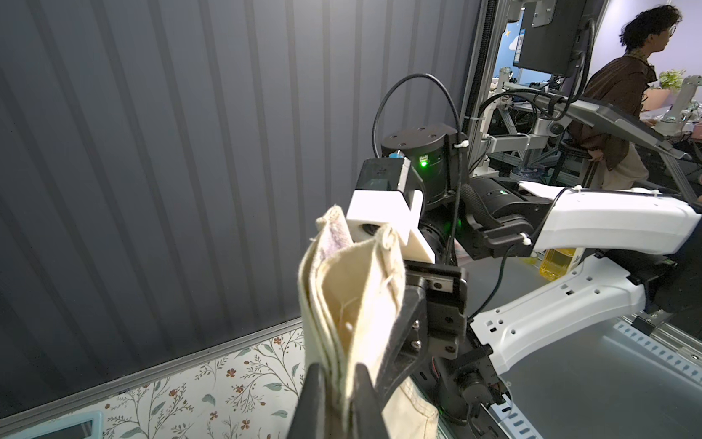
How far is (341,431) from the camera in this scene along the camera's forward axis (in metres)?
0.08

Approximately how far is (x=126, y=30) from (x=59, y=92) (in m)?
0.11

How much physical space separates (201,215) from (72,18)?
0.27 m

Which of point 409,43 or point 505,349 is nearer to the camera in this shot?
point 505,349

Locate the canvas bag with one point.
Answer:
(347, 309)

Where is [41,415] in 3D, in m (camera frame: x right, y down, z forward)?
(-0.505, 0.298, 0.432)

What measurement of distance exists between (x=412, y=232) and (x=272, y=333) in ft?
1.67

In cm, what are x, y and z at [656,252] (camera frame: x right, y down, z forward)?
(33.0, 3.4, 32.6)

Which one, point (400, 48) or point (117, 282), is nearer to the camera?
point (117, 282)

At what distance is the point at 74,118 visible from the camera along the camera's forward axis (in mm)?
338

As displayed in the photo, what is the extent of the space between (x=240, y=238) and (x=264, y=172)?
123 mm

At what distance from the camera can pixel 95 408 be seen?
432 mm

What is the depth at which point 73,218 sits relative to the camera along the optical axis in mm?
378

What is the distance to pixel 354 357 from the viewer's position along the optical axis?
8.7 centimetres

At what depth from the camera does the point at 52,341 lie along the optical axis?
43.2 centimetres

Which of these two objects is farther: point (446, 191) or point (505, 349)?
point (505, 349)

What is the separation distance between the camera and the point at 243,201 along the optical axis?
486 mm

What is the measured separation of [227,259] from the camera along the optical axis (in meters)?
0.52
